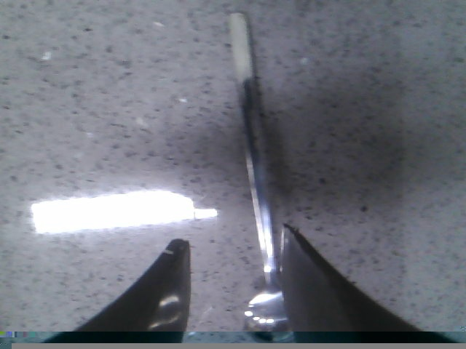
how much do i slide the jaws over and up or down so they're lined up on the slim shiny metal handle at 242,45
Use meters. 0.002 m to the right / 0.064 m up
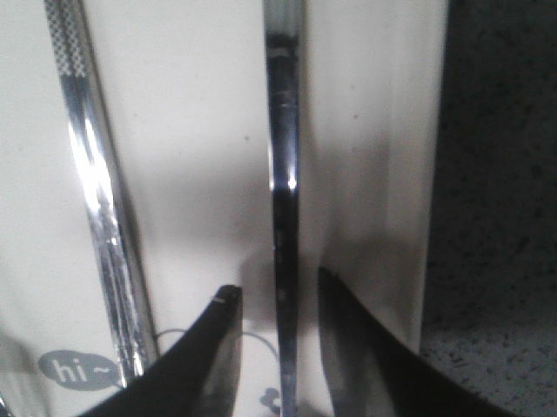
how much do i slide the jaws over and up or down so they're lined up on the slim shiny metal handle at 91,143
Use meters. 0.055 m to the left / 0.043 m up
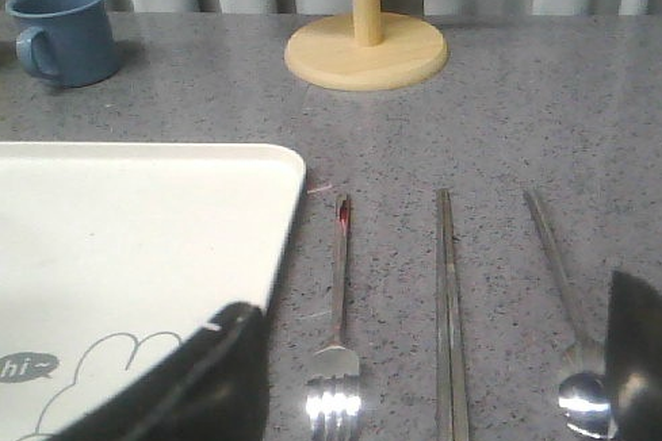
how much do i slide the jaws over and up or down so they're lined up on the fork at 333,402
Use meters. 0.047 m to the left / 0.140 m down
